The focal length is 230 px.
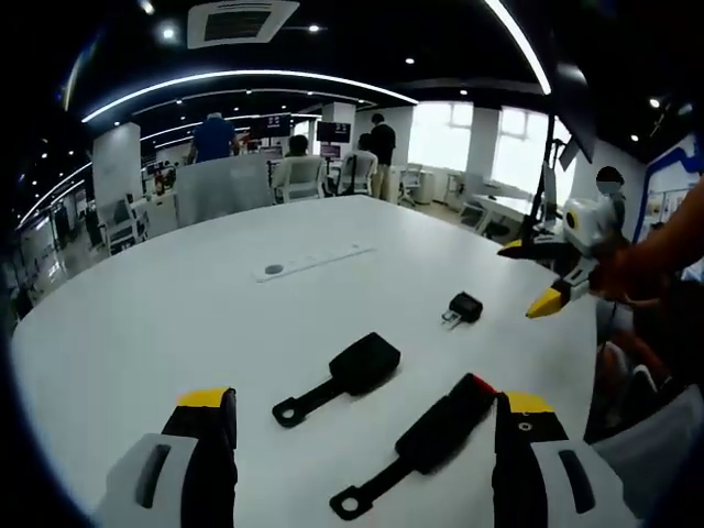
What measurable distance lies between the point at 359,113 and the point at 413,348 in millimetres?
7156

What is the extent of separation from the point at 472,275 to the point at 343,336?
347 millimetres

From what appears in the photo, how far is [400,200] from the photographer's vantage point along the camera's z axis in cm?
448.1

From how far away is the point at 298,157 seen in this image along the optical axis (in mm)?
2180

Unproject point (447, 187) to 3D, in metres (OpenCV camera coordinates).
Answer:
(1.739, -1.981, 4.334)

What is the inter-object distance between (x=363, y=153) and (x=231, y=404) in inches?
122.72

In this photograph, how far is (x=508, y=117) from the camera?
2838 mm

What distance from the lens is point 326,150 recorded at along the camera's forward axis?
341.8 cm

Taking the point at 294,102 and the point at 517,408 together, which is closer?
the point at 517,408

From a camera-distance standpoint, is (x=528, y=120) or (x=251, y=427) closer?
(x=251, y=427)

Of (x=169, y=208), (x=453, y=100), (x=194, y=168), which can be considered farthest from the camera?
(x=453, y=100)

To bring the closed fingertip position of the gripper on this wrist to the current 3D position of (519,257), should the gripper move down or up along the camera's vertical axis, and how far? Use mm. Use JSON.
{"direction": "up", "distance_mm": 99}

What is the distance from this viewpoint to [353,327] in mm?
337

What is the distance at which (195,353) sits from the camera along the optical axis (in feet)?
0.83

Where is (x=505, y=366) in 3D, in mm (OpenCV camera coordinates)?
(204, 120, 275)

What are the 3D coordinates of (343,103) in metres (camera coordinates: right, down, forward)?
(-0.521, -4.800, 4.891)

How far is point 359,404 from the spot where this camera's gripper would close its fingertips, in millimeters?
136

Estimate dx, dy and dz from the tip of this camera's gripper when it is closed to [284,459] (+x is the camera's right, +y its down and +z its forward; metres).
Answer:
(-0.078, 0.108, 0.050)

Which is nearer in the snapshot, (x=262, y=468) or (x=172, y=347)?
(x=262, y=468)

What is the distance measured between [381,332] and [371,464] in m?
0.19

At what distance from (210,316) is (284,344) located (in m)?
0.15

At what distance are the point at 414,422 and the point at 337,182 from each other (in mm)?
3052

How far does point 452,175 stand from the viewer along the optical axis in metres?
4.13

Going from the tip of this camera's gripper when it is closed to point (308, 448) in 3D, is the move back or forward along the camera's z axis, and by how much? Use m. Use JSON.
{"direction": "forward", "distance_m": 0.065}

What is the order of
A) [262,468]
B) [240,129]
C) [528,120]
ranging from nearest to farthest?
[262,468]
[528,120]
[240,129]

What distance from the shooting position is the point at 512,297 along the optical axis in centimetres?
43.3

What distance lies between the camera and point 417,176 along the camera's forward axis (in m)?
4.36
